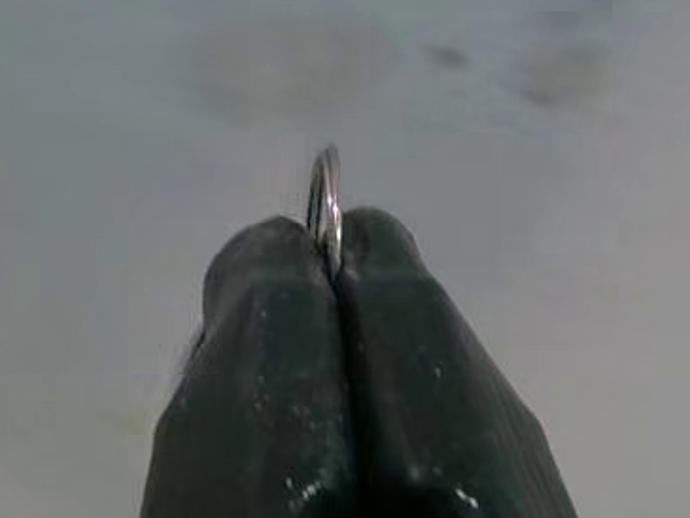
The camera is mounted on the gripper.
Work out how far the spot at (394, 8) is from the camera's viewpoint.
1) 5 inches 2) 10 inches 3) 21 inches
2
Work out how far the spot at (254, 78) is from the camera's viewpoint.
1) 5 inches 2) 11 inches 3) 22 inches 4) 3 inches
2
Work out how far the spot at (358, 65) is from the camera's viewpoint.
1) 1 inch 2) 5 inches 3) 10 inches 4) 2 inches
3
Work out how far the spot at (507, 63) is from the camera's viewpoint.
1) 6 inches 2) 16 inches 3) 10 inches
3
Work out how far the spot at (241, 40) is from the camera's viewpoint.
1) 16 inches 2) 10 inches
2
Work out how far the spot at (475, 42) is from the camera's viewpoint.
1) 5 inches 2) 10 inches
2
